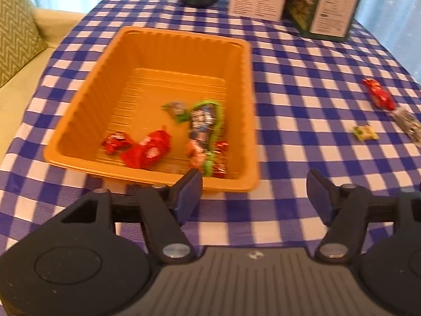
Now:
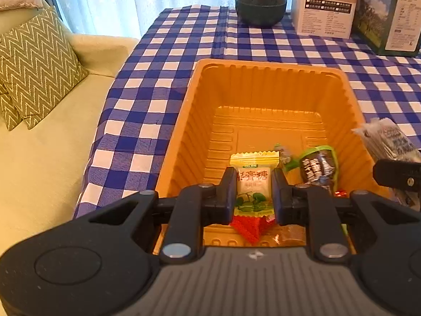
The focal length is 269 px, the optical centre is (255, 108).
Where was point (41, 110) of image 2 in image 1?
[1, 78]
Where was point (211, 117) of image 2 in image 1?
[127, 75]
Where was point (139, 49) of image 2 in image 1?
[85, 20]
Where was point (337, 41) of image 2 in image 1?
[265, 23]
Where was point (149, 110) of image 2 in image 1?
[81, 69]
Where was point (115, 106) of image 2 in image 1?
[55, 65]
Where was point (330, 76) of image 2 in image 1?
[235, 46]
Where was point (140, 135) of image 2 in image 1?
[69, 88]
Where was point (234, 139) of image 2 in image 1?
[142, 94]
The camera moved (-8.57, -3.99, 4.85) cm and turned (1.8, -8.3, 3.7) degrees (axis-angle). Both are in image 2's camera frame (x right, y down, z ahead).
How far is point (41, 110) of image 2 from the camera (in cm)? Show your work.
Same point in image 1: (1, 78)
Lens distortion: too large to triangulate
Depth by eye ≈ 79.0 cm
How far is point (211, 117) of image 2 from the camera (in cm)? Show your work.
Same point in image 1: (127, 75)
Lens distortion: too large to triangulate
Depth by eye ≈ 36.4 cm
